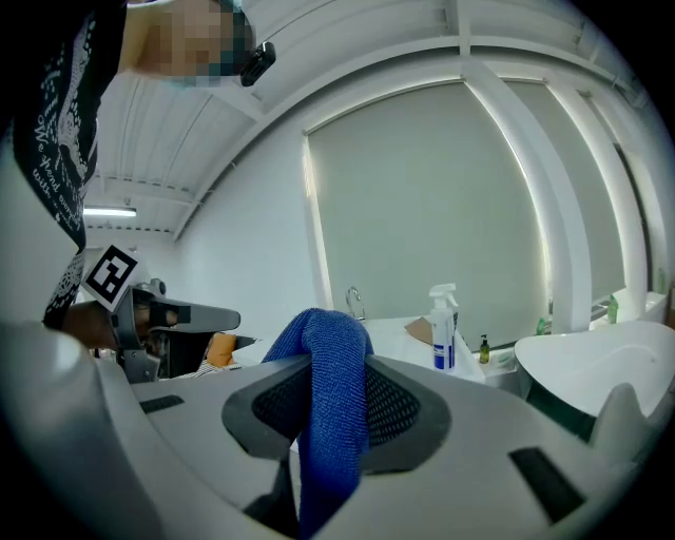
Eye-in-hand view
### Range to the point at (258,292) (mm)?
The camera is 1385 mm from the point at (258,292).

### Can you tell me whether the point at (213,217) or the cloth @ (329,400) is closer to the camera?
The cloth @ (329,400) is closer.

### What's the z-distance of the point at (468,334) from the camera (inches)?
Around 30.7 in.

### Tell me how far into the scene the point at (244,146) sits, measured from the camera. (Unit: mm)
Around 1374 mm.

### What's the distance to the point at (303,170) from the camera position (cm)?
It's roughly 113.1 cm from the lens.

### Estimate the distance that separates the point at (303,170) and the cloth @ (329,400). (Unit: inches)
I get 56.0 in.

